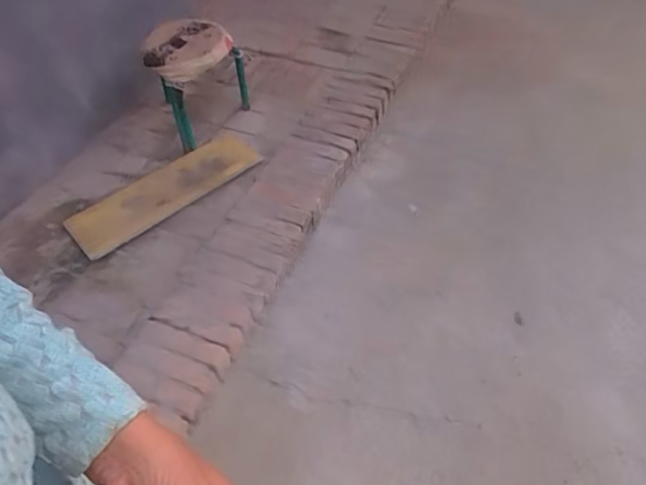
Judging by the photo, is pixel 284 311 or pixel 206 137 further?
pixel 206 137

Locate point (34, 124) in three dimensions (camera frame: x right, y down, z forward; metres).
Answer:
(-0.750, -0.307, 1.365)

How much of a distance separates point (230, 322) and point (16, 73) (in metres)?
0.848

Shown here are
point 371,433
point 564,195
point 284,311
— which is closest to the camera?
point 371,433

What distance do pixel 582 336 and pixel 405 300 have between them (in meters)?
0.416

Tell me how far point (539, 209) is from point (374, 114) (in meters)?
0.527

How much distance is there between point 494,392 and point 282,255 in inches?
23.51

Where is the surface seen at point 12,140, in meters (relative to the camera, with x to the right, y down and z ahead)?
(-0.788, -0.260, 1.333)

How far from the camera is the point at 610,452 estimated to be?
1083 millimetres

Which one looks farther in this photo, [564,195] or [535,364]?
[564,195]

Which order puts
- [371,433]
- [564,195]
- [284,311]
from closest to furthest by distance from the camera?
[371,433]
[284,311]
[564,195]

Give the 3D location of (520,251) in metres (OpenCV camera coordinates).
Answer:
(0.502, 0.023, 1.338)

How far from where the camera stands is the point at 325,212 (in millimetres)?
1397

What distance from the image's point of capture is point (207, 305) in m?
1.274

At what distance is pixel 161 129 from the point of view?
157.0cm

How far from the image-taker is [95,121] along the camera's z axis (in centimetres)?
148.8

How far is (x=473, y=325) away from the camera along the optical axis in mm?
1243

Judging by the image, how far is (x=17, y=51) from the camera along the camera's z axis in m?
1.347

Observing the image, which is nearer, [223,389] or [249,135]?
[223,389]

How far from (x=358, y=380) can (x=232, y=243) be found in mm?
470

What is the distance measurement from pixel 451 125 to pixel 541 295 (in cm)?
55.9

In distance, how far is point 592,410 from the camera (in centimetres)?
113.8

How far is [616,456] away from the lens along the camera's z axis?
1.078m
